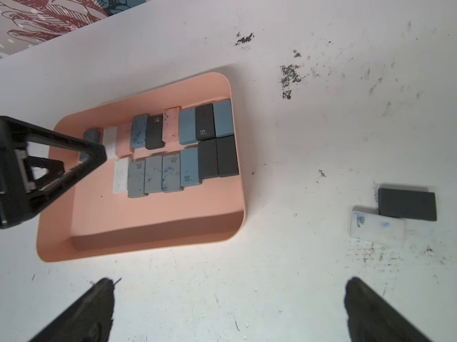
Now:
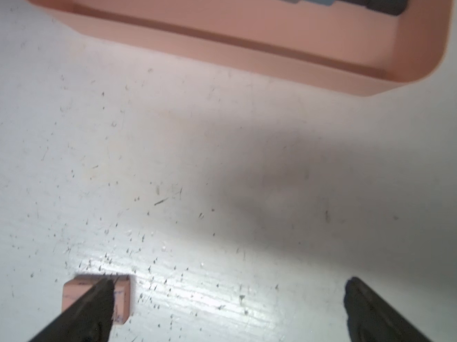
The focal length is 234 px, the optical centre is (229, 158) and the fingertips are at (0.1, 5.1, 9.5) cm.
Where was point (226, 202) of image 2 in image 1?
[174, 337]
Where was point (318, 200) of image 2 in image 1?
[228, 315]
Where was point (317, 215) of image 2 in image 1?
[231, 327]
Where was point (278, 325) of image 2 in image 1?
out of view
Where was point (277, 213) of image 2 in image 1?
[206, 334]
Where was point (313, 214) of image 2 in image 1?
[228, 327]
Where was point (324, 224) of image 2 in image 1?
[237, 332]
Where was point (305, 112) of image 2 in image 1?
[206, 255]
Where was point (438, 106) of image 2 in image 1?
[281, 221]
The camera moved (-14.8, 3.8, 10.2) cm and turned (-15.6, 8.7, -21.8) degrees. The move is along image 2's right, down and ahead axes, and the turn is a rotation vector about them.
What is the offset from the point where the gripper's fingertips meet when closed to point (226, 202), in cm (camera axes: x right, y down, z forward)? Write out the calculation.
Match in image 1: (174, 337)
Lens distortion: small
With the camera's turn undone = (174, 337) rotated by (15.6, -8.7, 21.8) degrees = (98, 225)
Shift in x = 98 - 226 = -128 px
Pixels from centre = 98 - 229 = -131 px
Depth = (focal length × move right - pixels from centre × move ahead) / shift = (234 × (-14.8) - (-131) × 10.2) / (-128) = (-3463.2 - (-1336.2)) / (-128) = -2127 / (-128) = 16.6 cm
Right of the camera = (x - centre x) × depth / focal length = (226 - 229) × 16.6 / 234 = -0.2 cm
Down from the camera = (y - centre y) × depth / focal length = (202 - 158) × 16.6 / 234 = 3.1 cm
From the fingertips = (right, down, depth) - fingertips = (-0.2, 3.1, 16.6) - (0.1, 5.1, 9.5) = (-0.3, -2.0, 7.1) cm
Would the fingertips close on that exact spot? no
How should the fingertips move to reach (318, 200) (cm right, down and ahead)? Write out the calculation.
Match in image 1: (228, 315)
Lens distortion: small
With the camera's turn undone = (228, 315) rotated by (15.6, -8.7, 21.8) degrees = (153, 223)
Shift in x = 153 - 318 = -165 px
Pixels from centre = 153 - 229 = -76 px
Depth = (focal length × move right - pixels from centre × move ahead) / shift = (234 × (-14.8) - (-76) × 10.2) / (-165) = (-3463.2 - (-775.2)) / (-165) = -2688 / (-165) = 16.3 cm
Right of the camera ≈ 6.2 cm
Down from the camera ≈ 2.7 cm
From the fingertips = (right, down, depth) - fingertips = (6.2, 2.7, 16.3) - (0.1, 5.1, 9.5) = (6.1, -2.4, 6.8) cm
Would the fingertips close on that exact spot? no
